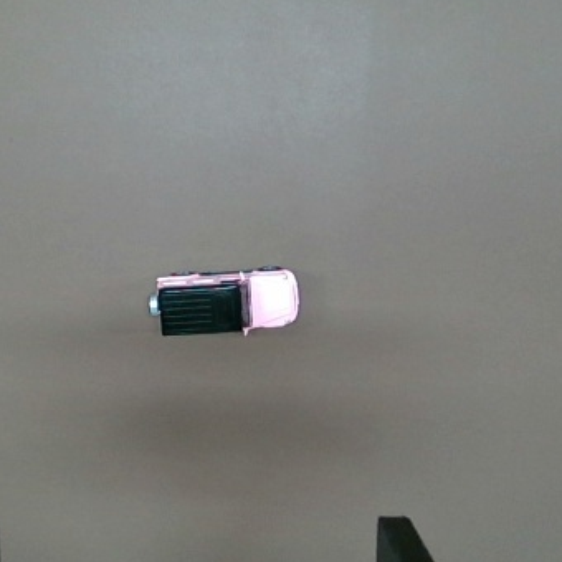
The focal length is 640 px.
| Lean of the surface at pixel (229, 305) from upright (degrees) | 82 |
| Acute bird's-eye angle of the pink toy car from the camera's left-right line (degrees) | 1 |
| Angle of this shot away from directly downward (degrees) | 10 |
